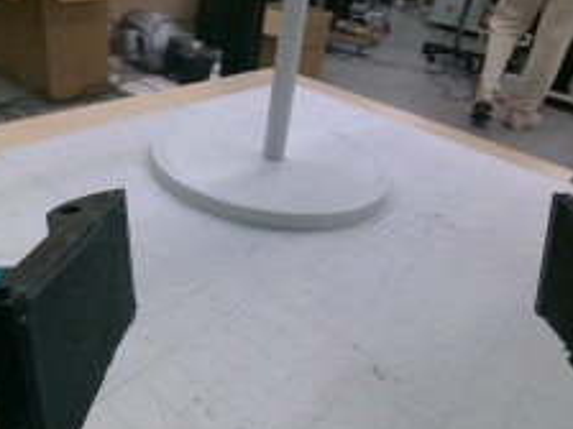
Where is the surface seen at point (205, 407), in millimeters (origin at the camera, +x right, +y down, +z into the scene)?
(-37, 89, 259)

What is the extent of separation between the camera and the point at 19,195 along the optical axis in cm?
38.9

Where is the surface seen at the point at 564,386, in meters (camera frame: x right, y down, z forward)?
(0.152, 0.095, 0.308)

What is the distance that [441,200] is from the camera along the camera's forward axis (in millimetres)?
485

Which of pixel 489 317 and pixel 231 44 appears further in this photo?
pixel 231 44

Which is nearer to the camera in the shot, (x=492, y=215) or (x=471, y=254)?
(x=471, y=254)

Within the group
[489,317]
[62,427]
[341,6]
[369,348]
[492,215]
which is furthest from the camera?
[341,6]

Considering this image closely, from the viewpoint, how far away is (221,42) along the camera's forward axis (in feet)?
10.08

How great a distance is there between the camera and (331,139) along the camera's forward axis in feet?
1.78

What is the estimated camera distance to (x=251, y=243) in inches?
15.01

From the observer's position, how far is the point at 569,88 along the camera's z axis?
3275 mm

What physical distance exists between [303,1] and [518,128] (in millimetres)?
2623

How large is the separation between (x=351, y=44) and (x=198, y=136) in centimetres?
346.5

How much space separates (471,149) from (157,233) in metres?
0.39

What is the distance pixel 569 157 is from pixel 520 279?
2467 millimetres

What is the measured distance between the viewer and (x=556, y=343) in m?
0.34

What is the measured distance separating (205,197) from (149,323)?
0.13 m

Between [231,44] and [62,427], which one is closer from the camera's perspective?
[62,427]

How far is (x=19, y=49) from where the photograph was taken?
2.20 meters

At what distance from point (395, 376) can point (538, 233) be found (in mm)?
235

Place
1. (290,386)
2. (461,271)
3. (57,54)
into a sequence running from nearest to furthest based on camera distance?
(290,386), (461,271), (57,54)

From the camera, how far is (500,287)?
0.38m

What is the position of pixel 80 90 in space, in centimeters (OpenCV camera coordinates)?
(-85.0, -51.1, 226.2)
